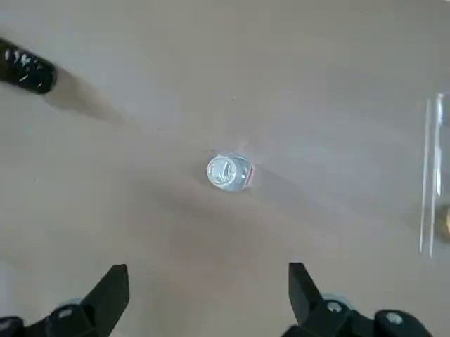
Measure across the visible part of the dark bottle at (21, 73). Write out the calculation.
Real size ≈ 7.8 cm
Opposite edges: (16, 85), (31, 53)
Size in pixels = √((31 - 16)² + (85 - 53)²) = 35 px
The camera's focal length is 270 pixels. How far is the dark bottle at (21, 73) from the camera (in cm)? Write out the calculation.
Depth = focal length × real size / size in pixels = 270 × 7.8 / 35 = 60.2 cm
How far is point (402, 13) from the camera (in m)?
0.51
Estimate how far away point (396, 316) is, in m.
0.10
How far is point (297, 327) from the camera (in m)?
0.10
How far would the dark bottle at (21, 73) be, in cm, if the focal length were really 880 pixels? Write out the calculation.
Depth = focal length × real size / size in pixels = 880 × 7.8 / 35 = 196.1 cm
